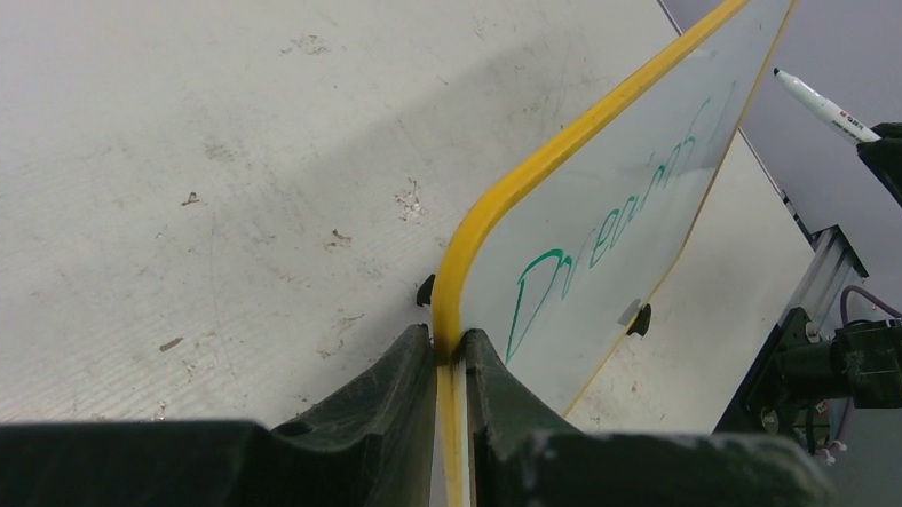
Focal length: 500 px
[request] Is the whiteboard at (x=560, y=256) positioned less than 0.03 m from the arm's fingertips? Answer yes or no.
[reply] no
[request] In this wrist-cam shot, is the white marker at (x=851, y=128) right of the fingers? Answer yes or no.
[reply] yes
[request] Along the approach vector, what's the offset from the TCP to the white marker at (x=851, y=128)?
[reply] 0.156 m
